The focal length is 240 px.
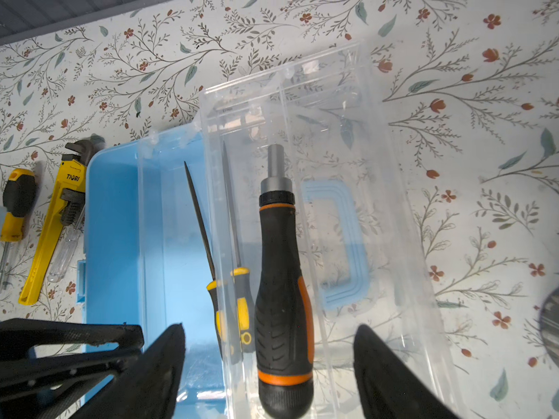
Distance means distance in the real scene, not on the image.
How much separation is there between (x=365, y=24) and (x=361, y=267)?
0.28 meters

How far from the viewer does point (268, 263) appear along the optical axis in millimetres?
145

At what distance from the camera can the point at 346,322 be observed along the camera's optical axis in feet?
0.83

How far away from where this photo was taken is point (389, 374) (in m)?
0.07

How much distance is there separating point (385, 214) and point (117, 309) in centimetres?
32.0

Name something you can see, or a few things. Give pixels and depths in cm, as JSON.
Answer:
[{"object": "yellow pipe wrench", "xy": [50, 225], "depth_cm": 33.2}, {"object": "orange-black screwdriver", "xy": [283, 290], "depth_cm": 13.7}]

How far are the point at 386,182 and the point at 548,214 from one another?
0.467ft

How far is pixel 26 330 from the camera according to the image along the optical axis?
13.6cm

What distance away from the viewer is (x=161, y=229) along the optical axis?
0.31 meters

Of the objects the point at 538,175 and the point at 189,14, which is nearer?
the point at 538,175

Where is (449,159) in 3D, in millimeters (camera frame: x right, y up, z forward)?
(180, 50, 257)

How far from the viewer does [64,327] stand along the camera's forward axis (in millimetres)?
145

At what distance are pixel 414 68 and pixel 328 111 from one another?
10.7cm

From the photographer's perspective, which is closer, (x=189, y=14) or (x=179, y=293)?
(x=179, y=293)

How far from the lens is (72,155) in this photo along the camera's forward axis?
0.33 m

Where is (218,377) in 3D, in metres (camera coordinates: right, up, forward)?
(-0.070, -0.179, 0.267)

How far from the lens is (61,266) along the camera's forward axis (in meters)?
0.34

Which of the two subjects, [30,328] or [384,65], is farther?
[384,65]
